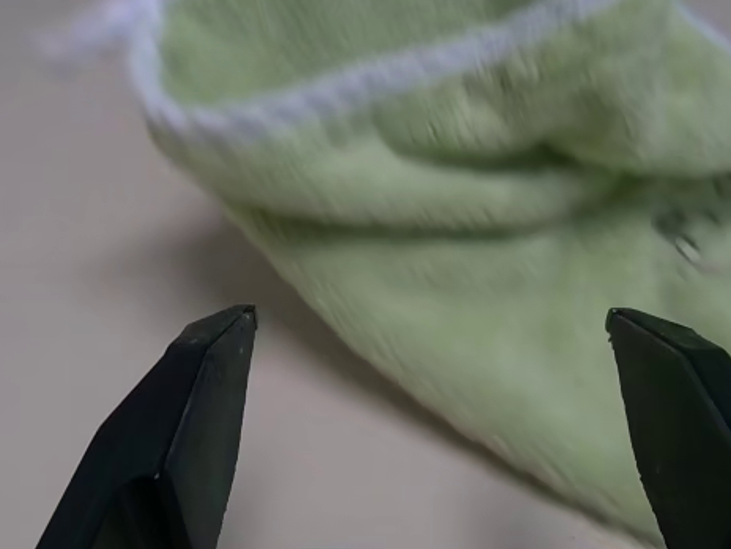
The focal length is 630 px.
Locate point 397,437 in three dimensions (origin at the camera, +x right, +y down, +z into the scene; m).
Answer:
(0.012, 0.060, 0.229)

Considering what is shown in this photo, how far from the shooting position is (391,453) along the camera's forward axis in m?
0.225

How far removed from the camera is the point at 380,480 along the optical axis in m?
0.218

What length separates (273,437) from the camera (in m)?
0.235

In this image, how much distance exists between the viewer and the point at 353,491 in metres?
0.216

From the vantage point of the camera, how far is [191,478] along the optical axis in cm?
8.3

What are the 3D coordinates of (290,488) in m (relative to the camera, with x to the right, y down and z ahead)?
(-0.026, 0.074, 0.218)

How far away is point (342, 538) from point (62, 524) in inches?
5.84

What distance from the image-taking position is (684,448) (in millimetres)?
90

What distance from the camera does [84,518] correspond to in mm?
69

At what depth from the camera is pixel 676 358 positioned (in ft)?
0.312
